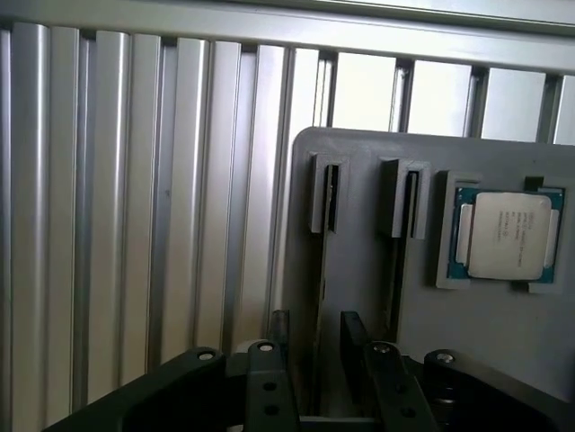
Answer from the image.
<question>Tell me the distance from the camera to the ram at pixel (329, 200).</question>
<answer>By my estimate, the ram at pixel (329, 200) is 15.2 cm from the camera.</answer>
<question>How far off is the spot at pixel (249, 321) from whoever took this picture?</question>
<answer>The z-distance from the camera to the spot at pixel (249, 321) is 18.9 cm.</answer>
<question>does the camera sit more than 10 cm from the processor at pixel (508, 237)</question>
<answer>Yes</answer>
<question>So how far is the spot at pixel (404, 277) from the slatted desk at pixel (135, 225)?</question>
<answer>The real-world distance between the spot at pixel (404, 277) and the slatted desk at pixel (135, 225) is approximately 13.8 cm.</answer>
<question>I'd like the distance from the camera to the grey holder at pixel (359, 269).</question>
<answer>From the lens, the grey holder at pixel (359, 269) is about 18.1 cm away.</answer>
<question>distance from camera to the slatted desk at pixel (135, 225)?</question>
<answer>The distance between the lens and the slatted desk at pixel (135, 225) is 18.3 cm.</answer>
